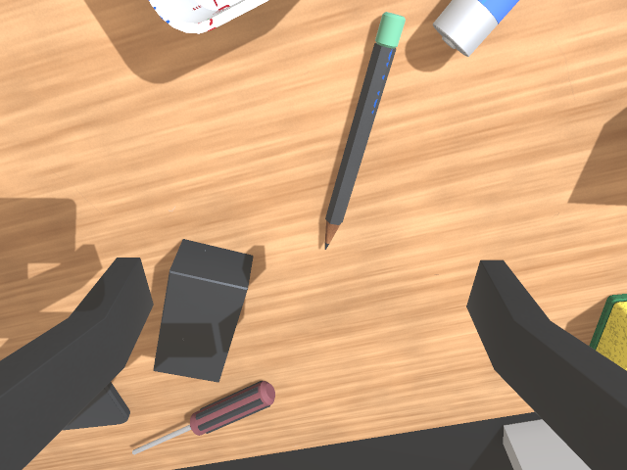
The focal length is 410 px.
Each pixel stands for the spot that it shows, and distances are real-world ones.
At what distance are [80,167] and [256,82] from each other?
0.10 meters

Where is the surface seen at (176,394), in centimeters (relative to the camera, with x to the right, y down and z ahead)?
(-10.8, 12.6, 32.6)

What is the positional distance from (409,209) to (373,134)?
50 mm

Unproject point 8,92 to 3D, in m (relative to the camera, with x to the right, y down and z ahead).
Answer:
(-0.145, -0.068, 0.195)

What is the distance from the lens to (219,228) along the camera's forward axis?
24.0 centimetres

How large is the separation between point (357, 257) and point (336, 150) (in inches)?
2.82

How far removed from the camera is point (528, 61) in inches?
7.56

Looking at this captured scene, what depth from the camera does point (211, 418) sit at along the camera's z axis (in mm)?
318

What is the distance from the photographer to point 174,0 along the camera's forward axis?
0.490 ft

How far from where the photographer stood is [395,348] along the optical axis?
0.988 feet

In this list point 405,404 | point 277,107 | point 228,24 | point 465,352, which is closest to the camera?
point 228,24

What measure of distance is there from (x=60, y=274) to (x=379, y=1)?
0.24 m

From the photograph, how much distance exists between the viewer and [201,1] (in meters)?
0.17

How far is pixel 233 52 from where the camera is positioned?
7.36 inches

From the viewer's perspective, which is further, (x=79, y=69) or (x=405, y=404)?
(x=405, y=404)

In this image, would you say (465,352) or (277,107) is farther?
(465,352)

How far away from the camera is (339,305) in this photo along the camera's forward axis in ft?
0.91
